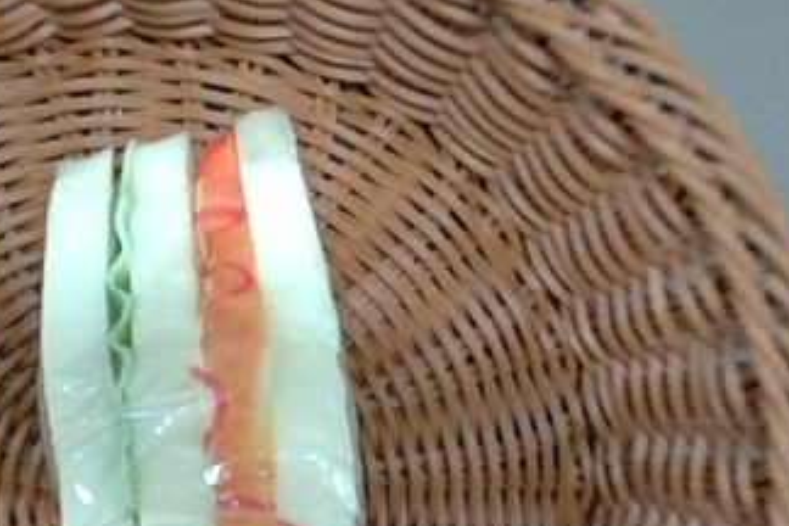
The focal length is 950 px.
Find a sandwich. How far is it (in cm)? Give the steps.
Pixel: (205, 403)
Edge pixels: (62, 525), (360, 502)
Size in pixels = sqrt((360 - 62)**2 + (525 - 502)**2) = 299 px
Real size ~ 4.6 cm
Depth = focal length * real size / size in pixels = 950 * 4.6 / 299 = 14.6 cm
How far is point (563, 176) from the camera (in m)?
0.204
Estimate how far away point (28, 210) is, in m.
0.225
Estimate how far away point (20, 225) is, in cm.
22.5
